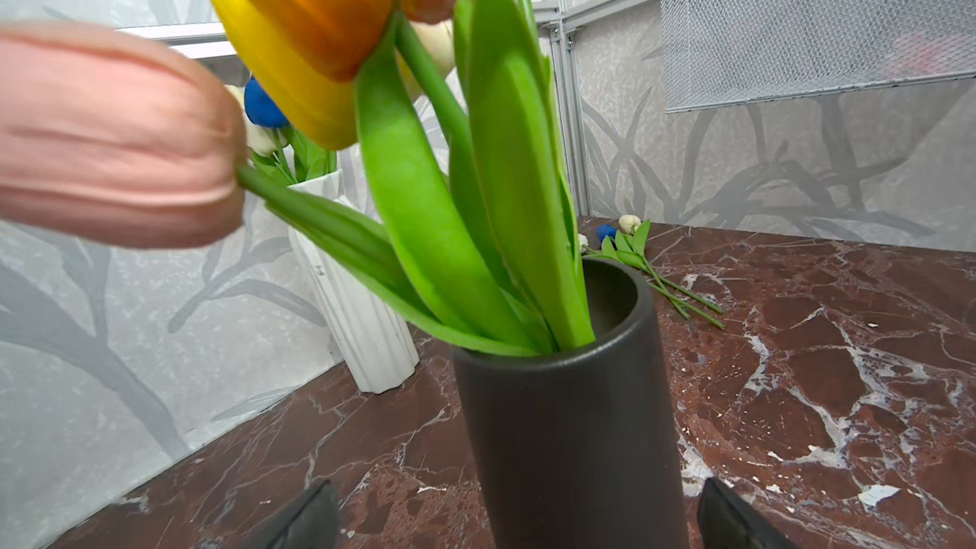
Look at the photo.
| the white ribbed ceramic vase located at [371, 332] offset from the jaw tips along pointing direction | 30.3cm. |
| the black vase located at [570, 424] lateral offset from jaws | Right by 1.5cm. |
| axial distance tip to the black vase located at [570, 424] | 1.6cm. |
| the white ribbed ceramic vase located at [371, 332] L-R distance from jaws | Left by 16.5cm. |
| lateral correction for the pink tulip located at [117, 124] | Left. |
| lens-to-pink tulip located at [117, 124] distance | 5.9cm. |
| the pink tulip located at [117, 124] offset above or below gripper aim (wrist camera) | Up by 8.3cm. |
